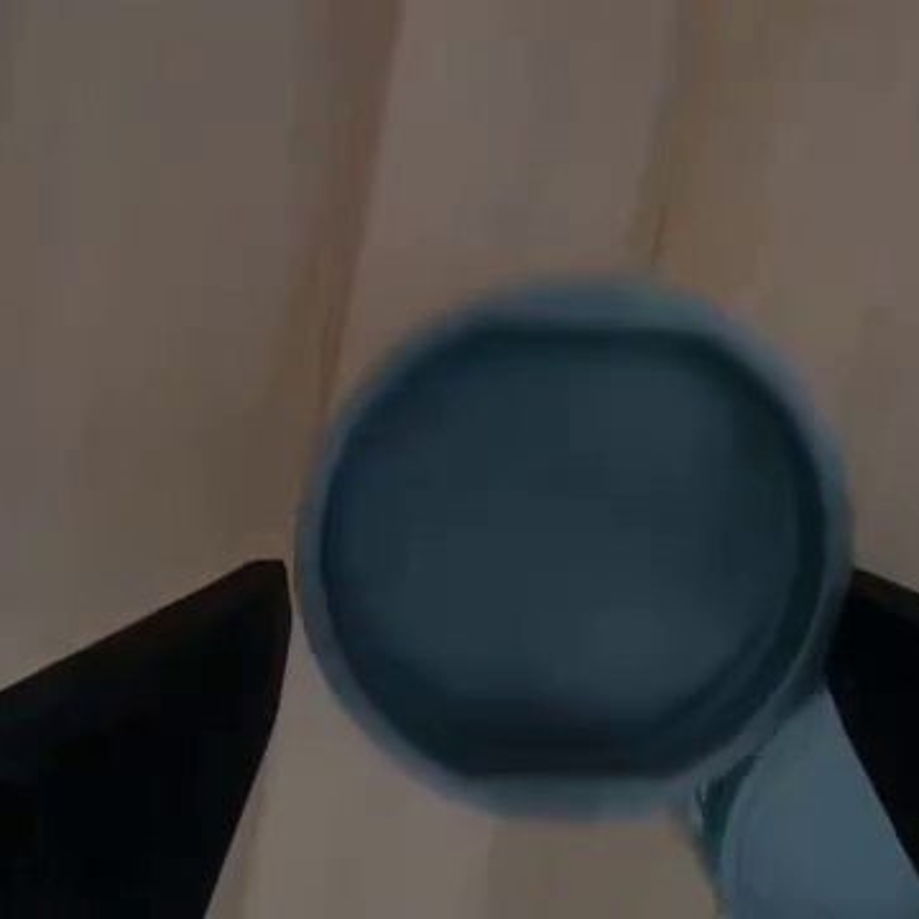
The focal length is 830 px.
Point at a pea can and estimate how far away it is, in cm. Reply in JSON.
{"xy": [562, 534], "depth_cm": 9.9}
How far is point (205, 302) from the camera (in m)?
0.13
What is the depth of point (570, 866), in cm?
15.2
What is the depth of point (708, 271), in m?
0.14
